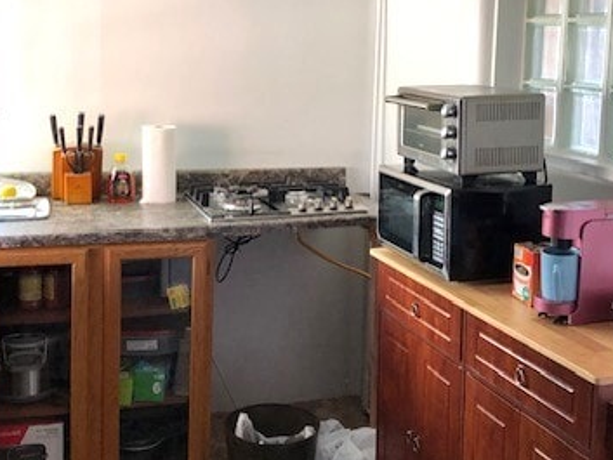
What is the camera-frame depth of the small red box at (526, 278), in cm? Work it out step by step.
Edge pixels: (527, 242), (523, 302)
Actual size across the view: about 16.1 cm
Size in pixels = sqrt((527 - 523)^2 + (302 - 242)^2) = 60 px
Focal length: about 960 px
Depth = focal length * actual size / size in pixels = 960 * 16.1 / 60 = 257.6 cm
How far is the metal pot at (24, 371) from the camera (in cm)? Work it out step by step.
Edge pixels: (24, 332), (24, 402)
Actual size across the view: about 23.4 cm
Size in pixels = 402 - 332 = 70 px
Depth = focal length * actual size / size in pixels = 960 * 23.4 / 70 = 320.9 cm
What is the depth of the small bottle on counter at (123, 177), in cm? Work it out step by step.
Edge pixels: (122, 152), (121, 202)
Actual size across the view: about 19.6 cm
Size in pixels = sqrt((122 - 121)^2 + (202 - 152)^2) = 50 px
Depth = focal length * actual size / size in pixels = 960 * 19.6 / 50 = 376.3 cm
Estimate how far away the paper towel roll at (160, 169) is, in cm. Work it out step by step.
Edge pixels: (158, 124), (157, 205)
Actual size across the view: about 31.0 cm
Size in pixels = sqrt((158 - 157)^2 + (205 - 124)^2) = 81 px
Depth = focal length * actual size / size in pixels = 960 * 31.0 / 81 = 367.4 cm
